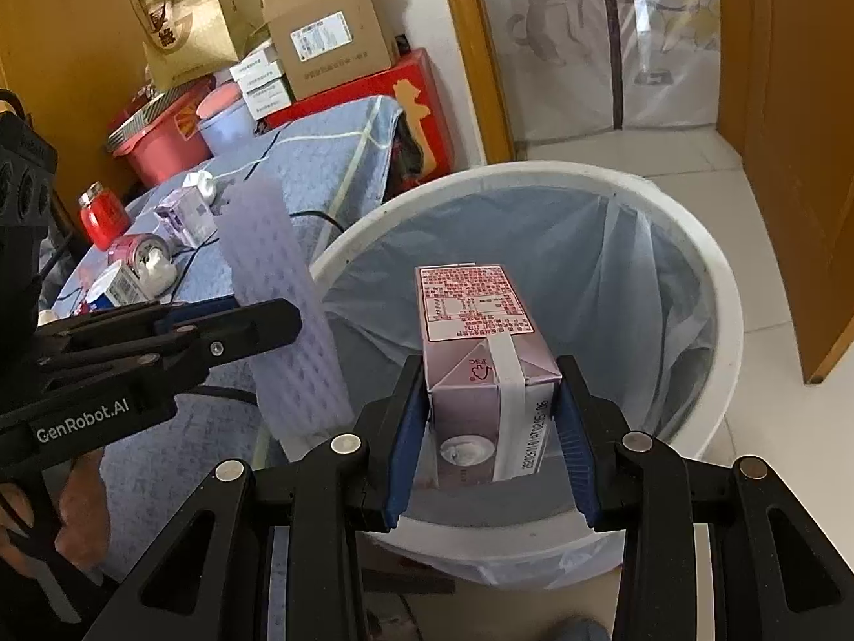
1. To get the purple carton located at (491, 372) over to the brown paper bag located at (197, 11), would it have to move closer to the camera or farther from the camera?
Farther
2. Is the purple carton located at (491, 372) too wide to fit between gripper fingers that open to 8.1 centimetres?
Nope
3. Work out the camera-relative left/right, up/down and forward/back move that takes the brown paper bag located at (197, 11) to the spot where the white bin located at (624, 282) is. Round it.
Right: 72 centimetres, down: 57 centimetres and back: 31 centimetres
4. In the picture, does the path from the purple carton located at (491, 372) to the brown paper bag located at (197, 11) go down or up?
Up
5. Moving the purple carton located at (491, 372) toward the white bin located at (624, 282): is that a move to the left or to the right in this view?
Right
